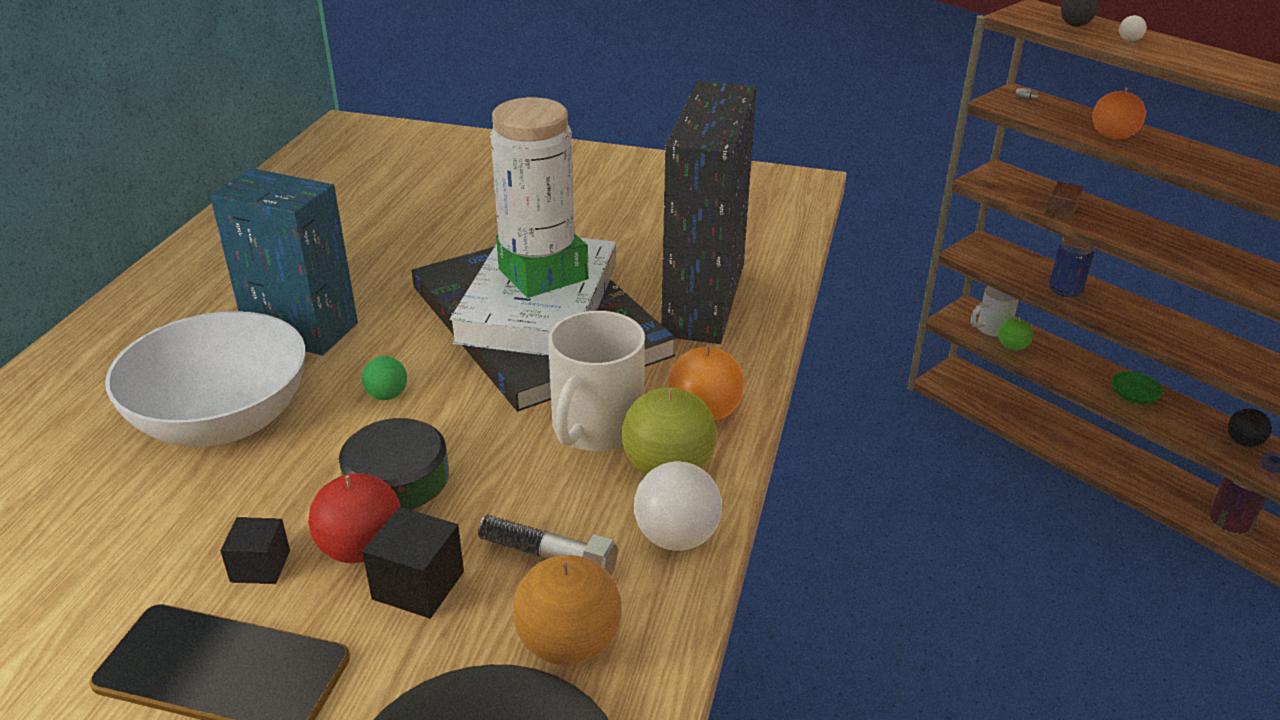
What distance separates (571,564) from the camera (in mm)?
729

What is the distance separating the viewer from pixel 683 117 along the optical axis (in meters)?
1.00

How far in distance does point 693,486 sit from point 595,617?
0.14 meters

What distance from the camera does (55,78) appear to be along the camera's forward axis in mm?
1025

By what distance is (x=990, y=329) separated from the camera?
2159mm

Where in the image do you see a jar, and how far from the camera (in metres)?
(533,176), 0.961 metres

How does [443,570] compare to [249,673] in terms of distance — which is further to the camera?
[443,570]

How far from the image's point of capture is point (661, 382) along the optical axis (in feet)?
3.30

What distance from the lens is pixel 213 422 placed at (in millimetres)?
868

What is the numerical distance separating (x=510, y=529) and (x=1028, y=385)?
1.77m

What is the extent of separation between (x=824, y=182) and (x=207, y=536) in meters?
0.83

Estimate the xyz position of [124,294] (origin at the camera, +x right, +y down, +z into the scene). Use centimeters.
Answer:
(-53.2, -6.8, 112.3)

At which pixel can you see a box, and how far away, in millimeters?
[706, 209], 976 millimeters

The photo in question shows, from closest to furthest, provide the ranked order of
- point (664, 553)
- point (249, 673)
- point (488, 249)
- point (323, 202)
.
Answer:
point (249, 673)
point (664, 553)
point (323, 202)
point (488, 249)

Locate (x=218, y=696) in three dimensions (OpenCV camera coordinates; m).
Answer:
(-0.275, 0.220, 0.711)

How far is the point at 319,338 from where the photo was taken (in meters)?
1.02

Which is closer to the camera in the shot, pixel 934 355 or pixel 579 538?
pixel 579 538

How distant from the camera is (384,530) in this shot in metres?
0.78

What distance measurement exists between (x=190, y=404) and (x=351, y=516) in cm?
27.7
